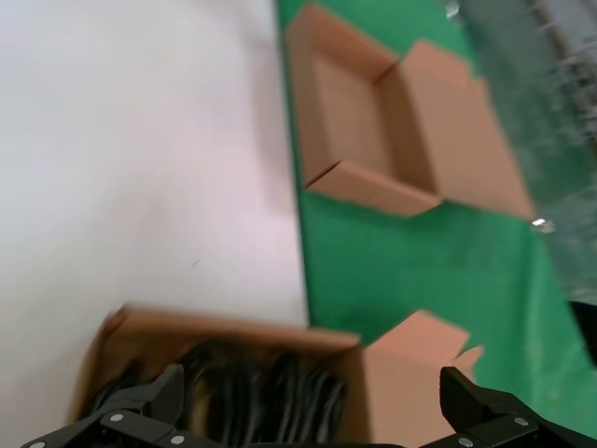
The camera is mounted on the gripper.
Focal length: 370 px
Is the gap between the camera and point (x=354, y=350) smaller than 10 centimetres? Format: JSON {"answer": false}
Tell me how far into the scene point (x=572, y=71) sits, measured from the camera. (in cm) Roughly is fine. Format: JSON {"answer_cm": 387}
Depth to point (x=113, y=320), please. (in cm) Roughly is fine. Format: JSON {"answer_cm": 21}
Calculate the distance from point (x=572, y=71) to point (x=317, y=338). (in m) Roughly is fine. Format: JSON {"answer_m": 4.94}
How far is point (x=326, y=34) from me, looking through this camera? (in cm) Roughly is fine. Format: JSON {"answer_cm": 48}
